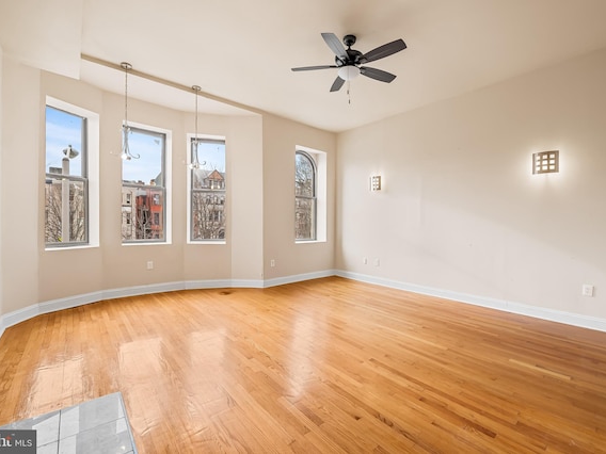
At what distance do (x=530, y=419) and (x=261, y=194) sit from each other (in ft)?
14.2

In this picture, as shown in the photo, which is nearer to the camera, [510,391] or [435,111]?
[510,391]

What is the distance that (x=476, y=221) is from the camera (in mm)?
4166

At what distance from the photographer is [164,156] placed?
4.89 metres

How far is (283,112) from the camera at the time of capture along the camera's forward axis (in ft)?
16.6

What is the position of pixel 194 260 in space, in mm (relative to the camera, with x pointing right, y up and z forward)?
(-1915, -595, 4952)

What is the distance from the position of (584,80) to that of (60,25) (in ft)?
18.2

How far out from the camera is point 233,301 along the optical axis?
422 cm

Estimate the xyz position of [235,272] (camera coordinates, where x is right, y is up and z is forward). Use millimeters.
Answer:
(-1235, -827, 5102)

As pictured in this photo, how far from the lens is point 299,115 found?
5188 mm

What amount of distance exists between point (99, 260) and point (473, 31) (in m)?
5.44

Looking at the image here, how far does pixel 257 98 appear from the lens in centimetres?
444

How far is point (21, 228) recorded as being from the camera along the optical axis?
3.27 m

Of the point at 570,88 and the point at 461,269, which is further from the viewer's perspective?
the point at 461,269

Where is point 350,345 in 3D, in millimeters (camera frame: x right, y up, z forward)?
(468, -1175, 2760)

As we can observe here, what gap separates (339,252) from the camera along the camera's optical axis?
622 cm

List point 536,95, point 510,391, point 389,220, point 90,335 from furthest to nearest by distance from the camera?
1. point 389,220
2. point 536,95
3. point 90,335
4. point 510,391

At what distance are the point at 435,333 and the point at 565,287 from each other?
1.81m

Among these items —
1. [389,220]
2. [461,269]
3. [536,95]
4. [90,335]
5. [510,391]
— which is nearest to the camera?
[510,391]

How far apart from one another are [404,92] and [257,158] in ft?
8.57

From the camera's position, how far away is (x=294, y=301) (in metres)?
4.25

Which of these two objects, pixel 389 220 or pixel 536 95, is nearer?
pixel 536 95

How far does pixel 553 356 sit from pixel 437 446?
191 cm
